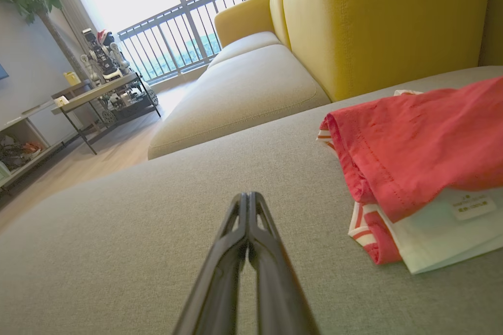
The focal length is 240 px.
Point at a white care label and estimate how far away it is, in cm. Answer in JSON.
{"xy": [472, 204], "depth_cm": 16.9}
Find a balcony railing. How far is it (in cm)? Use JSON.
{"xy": [169, 43], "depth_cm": 364.7}
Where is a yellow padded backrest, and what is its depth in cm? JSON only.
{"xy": [382, 35], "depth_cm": 49.0}
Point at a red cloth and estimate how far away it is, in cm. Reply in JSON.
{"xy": [464, 139], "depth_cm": 17.2}
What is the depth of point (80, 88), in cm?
274.3
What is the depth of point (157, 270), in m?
0.24
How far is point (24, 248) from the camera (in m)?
0.38
